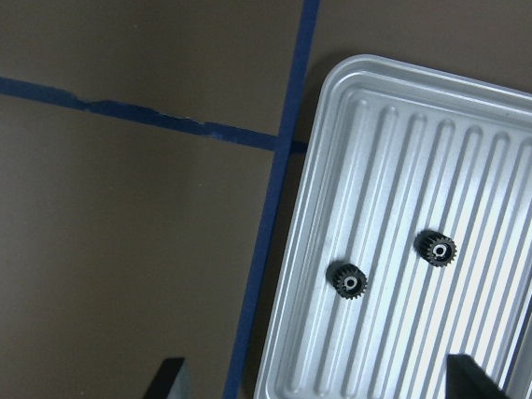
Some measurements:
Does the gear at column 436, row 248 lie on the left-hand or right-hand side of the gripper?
Right.
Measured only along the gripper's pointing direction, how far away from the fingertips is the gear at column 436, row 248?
0.133 meters.
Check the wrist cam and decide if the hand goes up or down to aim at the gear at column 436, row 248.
Up.
